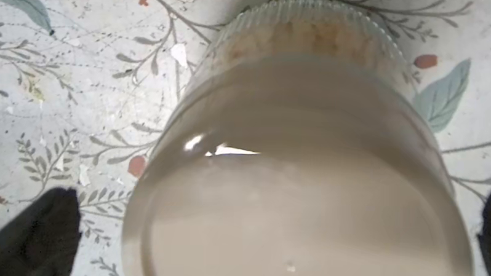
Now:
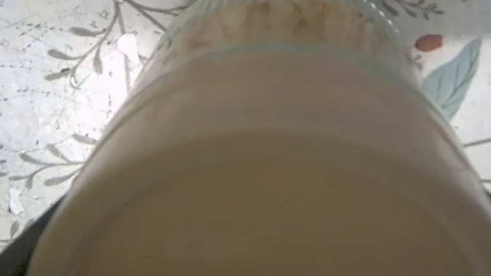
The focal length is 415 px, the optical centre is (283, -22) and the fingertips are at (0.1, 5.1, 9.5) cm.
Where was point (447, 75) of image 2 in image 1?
[441, 89]
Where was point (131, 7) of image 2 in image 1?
[183, 22]
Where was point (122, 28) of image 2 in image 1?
[174, 39]
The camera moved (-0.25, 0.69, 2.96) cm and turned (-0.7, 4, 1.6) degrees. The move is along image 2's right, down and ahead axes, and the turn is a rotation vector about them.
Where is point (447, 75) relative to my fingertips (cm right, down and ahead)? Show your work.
Same point in image 1: (441, 89)
Lens distortion: small
Corrected for the turn = (441, 89) rotated by (0.7, -4, -1.6) degrees = (411, 77)
Disparity in x = 411 - 447 = -36 px
Pixels from centre = 411 - 283 = 128 px
Depth = (focal length * move right - pixels from centre * move ahead) / disparity = (415 * (-0.25) - 128 * 2.96) / (-36) = (-103.75 - 378.88) / (-36) = -482.63 / (-36) = 13.4 cm
Right of the camera: about 5.3 cm
Down from the camera: about 2.9 cm
From the fingertips = (right, down, depth) - fingertips = (5.3, 2.9, 13.4) - (0.1, 5.1, 9.5) = (5.2, -2.2, 3.9) cm
Would closing now pinch that exact spot? no
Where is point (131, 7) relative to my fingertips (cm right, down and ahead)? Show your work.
Same point in image 1: (183, 22)
Lens distortion: small
Corrected for the turn = (183, 22) rotated by (0.7, -4, -1.6) degrees = (153, 21)
Disparity in x = 153 - 131 = 22 px
Pixels from centre = 153 - 283 = -130 px
Depth = (focal length * move right - pixels from centre * move ahead) / disparity = (415 * (-0.25) - (-130) * 2.96) / 22 = (-103.75 - (-384.8)) / 22 = 281.05 / 22 = 12.8 cm
Right of the camera = (x - centre x) * depth / focal length = (131 - 283) * 12.8 / 415 = -4.7 cm
Down from the camera = (y - centre y) * depth / focal length = (7 - (-22)) * 12.8 / 415 = 0.9 cm
From the fingertips = (right, down, depth) - fingertips = (-4.7, 0.9, 12.8) - (0.1, 5.1, 9.5) = (-4.8, -4.2, 3.3) cm
Would closing now pinch that exact spot? no
